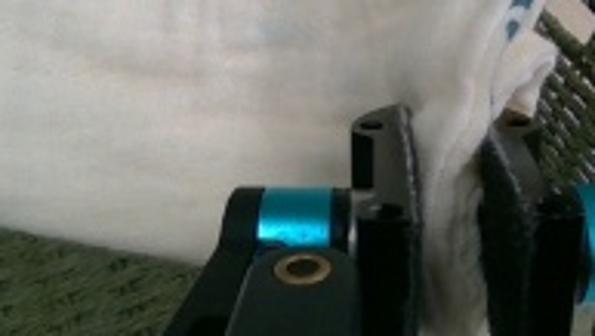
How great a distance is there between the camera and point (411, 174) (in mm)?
89

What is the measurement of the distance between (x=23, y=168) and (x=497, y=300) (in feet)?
0.356

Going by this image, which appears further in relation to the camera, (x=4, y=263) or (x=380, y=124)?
(x=4, y=263)

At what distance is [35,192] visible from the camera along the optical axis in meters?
0.154

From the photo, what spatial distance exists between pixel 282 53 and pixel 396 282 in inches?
2.70

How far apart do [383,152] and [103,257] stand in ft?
0.660

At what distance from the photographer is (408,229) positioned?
0.078 meters

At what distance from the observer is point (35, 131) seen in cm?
14.9

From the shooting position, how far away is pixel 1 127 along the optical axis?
15.1cm

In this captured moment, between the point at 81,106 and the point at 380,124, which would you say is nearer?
the point at 380,124

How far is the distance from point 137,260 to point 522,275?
211 mm

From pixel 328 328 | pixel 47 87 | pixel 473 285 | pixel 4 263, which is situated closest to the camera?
pixel 328 328

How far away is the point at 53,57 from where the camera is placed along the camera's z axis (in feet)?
0.485

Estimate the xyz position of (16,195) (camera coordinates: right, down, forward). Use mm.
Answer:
(-61, 6, 155)

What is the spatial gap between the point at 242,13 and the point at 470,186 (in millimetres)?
64

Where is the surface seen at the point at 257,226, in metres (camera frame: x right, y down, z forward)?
(-0.005, 0.007, 0.084)

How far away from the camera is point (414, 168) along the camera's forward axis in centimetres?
9.4

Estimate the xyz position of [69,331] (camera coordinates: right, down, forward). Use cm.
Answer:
(-8.1, 5.9, 25.2)

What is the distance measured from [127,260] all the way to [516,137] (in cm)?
20.3

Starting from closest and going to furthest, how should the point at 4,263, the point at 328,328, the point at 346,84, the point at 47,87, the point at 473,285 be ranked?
1. the point at 328,328
2. the point at 473,285
3. the point at 346,84
4. the point at 47,87
5. the point at 4,263

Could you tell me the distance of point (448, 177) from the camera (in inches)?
3.89

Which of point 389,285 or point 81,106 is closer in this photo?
point 389,285

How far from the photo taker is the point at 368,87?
123mm
